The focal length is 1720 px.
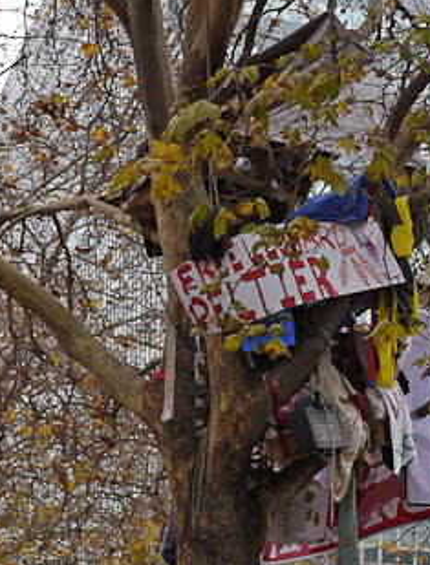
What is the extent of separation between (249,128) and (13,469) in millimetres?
12762

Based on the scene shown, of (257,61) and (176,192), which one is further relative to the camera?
(257,61)

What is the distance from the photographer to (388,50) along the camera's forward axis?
9.30 metres

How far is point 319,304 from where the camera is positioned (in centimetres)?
1099

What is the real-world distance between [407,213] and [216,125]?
6.08 feet

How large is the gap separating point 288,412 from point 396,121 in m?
2.08

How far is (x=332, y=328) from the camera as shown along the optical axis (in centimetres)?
1098

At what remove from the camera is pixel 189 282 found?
11.0 meters

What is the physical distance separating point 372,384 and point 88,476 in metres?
6.25

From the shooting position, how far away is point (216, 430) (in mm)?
11087

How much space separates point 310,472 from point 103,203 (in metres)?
3.02

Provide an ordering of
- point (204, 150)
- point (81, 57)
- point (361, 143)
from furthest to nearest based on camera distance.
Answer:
point (81, 57) → point (361, 143) → point (204, 150)

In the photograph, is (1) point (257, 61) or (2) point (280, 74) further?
(1) point (257, 61)

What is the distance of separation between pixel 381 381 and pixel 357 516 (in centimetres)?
143

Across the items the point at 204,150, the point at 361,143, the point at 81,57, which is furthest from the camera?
the point at 81,57

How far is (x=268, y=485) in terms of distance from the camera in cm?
1115

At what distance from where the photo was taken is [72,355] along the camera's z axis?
1237cm

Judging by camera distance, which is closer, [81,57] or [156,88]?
[156,88]

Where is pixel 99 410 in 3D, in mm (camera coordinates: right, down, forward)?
(-1041, 1158, 15574)

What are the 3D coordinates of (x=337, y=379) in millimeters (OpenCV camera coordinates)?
(774, 611, 10833)

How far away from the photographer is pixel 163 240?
1207 centimetres

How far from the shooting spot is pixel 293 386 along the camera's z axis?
35.6ft

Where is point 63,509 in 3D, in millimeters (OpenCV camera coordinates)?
(-1807, 2696, 20433)
